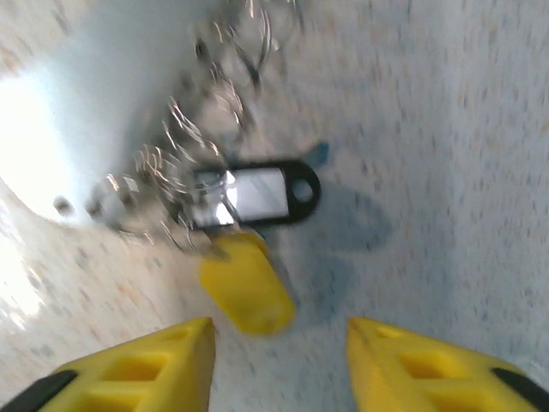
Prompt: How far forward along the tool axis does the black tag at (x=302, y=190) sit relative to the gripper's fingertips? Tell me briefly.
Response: About 4 cm along the axis.

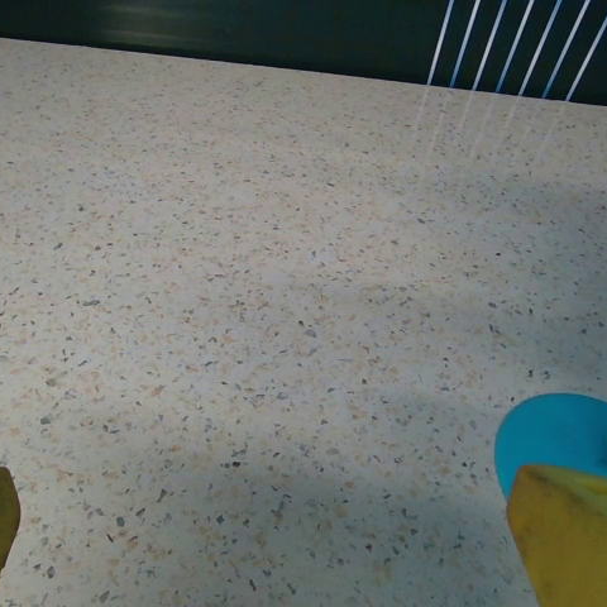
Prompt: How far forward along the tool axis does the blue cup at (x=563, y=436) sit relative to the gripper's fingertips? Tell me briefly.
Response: About 8 cm along the axis.

